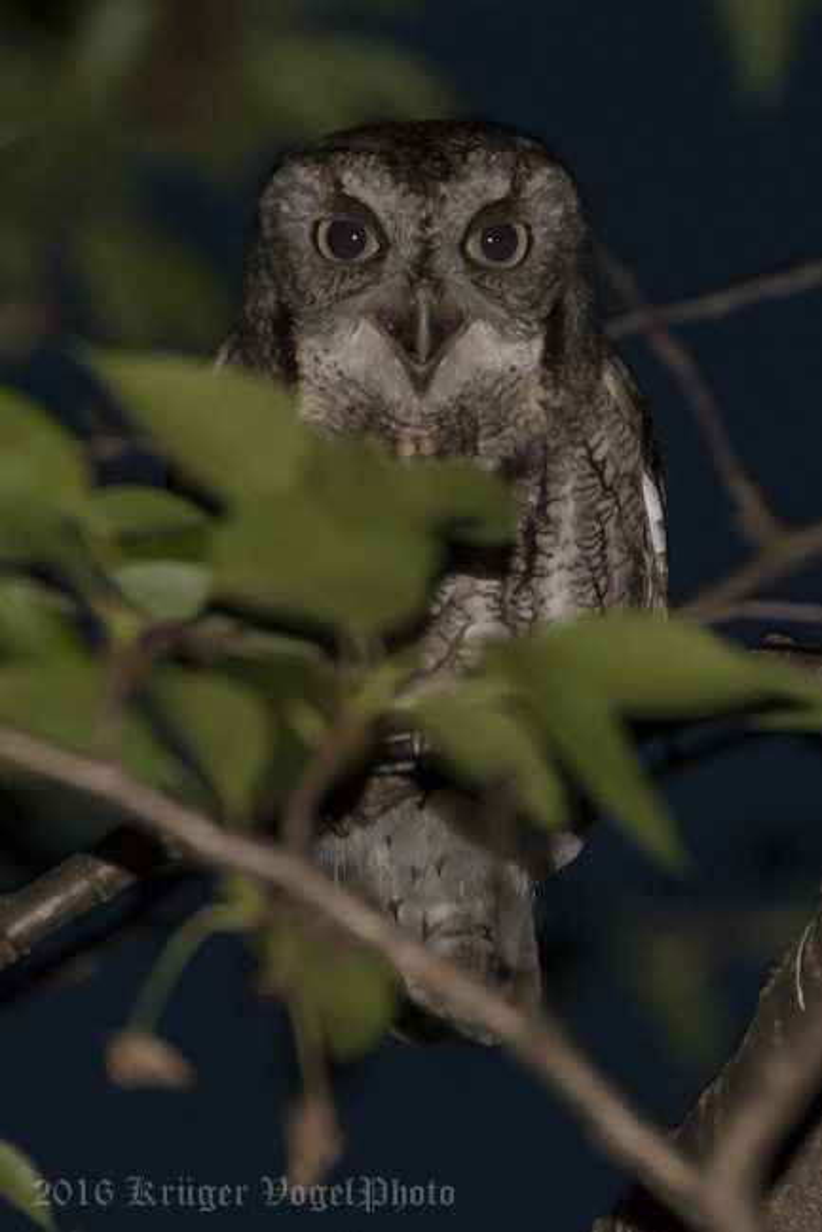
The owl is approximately 4.0 inches in width.
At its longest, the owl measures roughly 8.3 inches.
